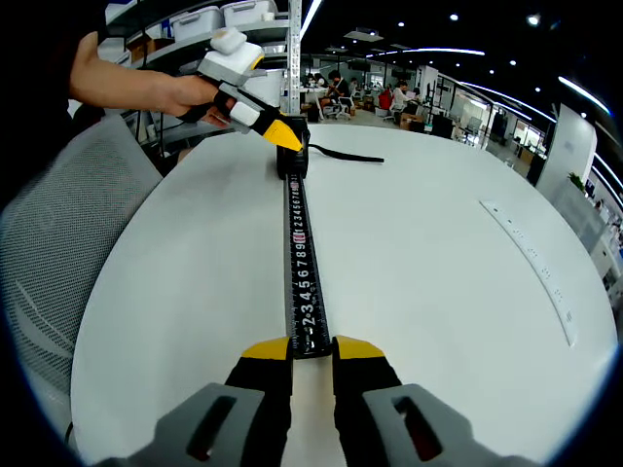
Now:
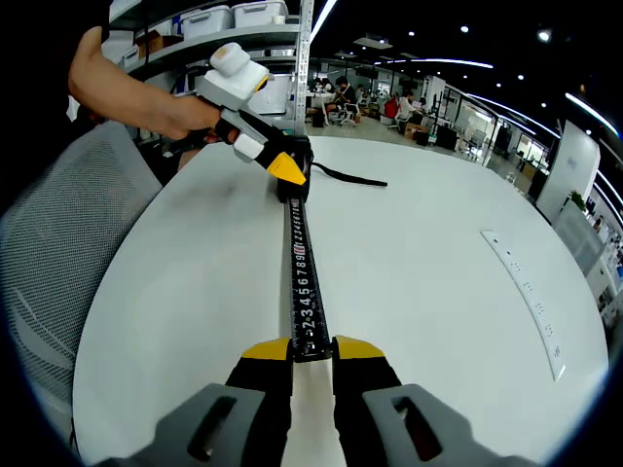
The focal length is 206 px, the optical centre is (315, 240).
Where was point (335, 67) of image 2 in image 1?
[327, 62]
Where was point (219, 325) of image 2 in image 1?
[221, 297]
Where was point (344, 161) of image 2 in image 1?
[340, 142]
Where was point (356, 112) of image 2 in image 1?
[351, 105]
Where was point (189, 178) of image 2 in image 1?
[188, 169]
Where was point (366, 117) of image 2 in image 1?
[361, 110]
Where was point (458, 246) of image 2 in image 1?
[459, 216]
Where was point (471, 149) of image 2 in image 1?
[468, 136]
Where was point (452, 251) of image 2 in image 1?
[454, 220]
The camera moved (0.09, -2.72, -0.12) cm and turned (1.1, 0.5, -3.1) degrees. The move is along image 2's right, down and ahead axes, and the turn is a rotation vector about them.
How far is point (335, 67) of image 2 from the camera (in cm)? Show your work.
Match in image 1: (327, 62)
Lens distortion: too large to triangulate
Depth ≈ 419.9 cm
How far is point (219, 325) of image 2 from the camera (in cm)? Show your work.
Match in image 1: (221, 297)
Lens distortion: too large to triangulate
Depth ≈ 15.1 cm
